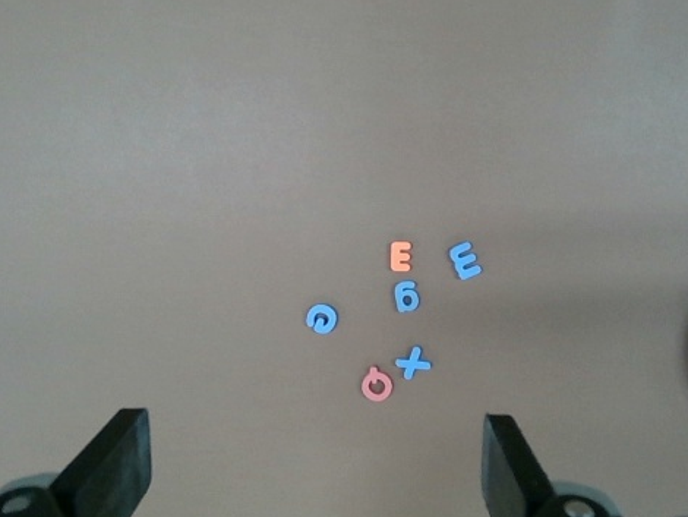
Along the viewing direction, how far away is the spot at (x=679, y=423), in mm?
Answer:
629mm
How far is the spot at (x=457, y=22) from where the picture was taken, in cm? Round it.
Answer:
58cm
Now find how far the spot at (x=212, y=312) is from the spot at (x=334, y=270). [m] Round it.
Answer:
0.15m
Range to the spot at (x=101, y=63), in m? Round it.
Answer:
0.61m
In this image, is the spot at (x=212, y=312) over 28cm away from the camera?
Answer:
yes
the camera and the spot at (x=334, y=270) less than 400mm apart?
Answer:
no
